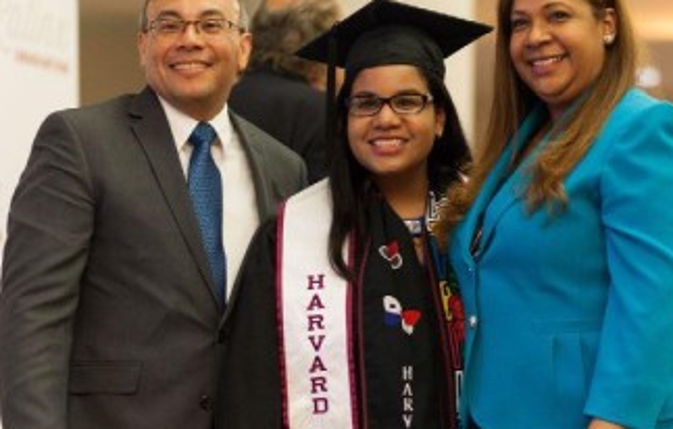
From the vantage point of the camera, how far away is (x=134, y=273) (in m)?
3.83

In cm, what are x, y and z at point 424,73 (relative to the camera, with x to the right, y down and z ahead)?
(15, -25, 371)

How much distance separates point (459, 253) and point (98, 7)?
956cm

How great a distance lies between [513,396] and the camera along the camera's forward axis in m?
3.55

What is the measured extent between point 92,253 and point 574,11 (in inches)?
38.5

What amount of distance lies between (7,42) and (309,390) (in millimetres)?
2214

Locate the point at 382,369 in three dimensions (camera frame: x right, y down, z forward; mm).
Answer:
(79, 266, 3625)

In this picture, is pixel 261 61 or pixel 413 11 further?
pixel 261 61

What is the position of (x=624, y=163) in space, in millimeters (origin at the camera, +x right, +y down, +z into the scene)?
(475, -84, 3487)

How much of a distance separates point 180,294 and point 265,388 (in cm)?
28

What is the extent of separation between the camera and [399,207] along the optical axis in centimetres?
378

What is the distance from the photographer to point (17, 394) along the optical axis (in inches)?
146

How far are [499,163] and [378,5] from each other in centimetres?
35

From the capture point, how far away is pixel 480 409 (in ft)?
11.8

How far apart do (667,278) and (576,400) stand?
0.26 m

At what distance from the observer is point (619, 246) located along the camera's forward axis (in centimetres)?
346

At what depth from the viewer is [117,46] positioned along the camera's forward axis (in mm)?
13815

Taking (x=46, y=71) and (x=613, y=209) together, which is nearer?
(x=613, y=209)

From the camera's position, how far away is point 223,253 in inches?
155

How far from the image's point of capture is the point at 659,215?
3.47 m

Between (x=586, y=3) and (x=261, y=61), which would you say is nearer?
(x=586, y=3)
